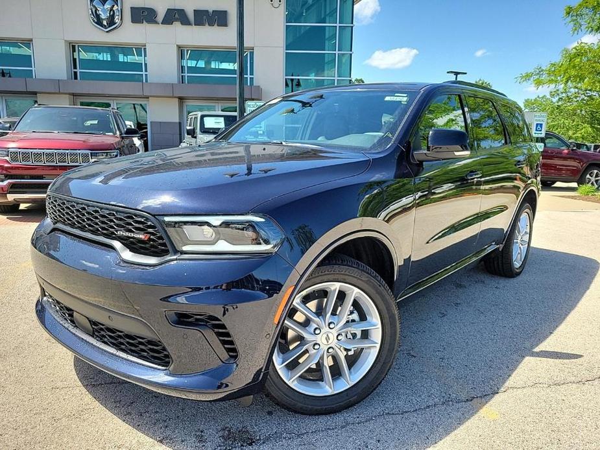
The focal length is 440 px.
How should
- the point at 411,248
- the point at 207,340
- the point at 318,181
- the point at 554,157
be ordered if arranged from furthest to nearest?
the point at 554,157 → the point at 411,248 → the point at 318,181 → the point at 207,340

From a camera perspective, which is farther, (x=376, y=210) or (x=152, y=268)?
(x=376, y=210)

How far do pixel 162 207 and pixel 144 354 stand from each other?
26.4 inches

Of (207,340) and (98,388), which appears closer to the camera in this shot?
(207,340)

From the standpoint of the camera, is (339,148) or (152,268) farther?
(339,148)

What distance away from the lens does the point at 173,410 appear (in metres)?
2.28

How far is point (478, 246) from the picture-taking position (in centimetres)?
370

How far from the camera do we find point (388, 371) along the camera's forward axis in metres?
2.38

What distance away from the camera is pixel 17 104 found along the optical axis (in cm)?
1800

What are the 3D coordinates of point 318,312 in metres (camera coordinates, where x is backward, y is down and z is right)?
(-2.19, 0.44, 0.09)

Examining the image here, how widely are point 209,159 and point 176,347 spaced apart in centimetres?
109

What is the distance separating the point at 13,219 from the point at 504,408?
7169mm

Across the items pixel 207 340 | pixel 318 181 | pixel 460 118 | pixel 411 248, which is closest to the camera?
pixel 207 340

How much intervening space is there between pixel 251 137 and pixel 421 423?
2.31 metres

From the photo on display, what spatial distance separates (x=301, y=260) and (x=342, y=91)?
1981 mm

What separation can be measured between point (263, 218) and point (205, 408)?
3.80ft

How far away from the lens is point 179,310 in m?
1.76

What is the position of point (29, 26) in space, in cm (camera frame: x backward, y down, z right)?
(-1719, -781, -1063)

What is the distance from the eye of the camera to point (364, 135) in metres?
2.88

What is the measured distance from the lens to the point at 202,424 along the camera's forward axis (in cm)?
218

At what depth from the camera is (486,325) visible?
137 inches

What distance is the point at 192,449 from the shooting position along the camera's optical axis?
2.02m

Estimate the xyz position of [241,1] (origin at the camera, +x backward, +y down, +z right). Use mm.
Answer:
(-8477, -4331, -1132)
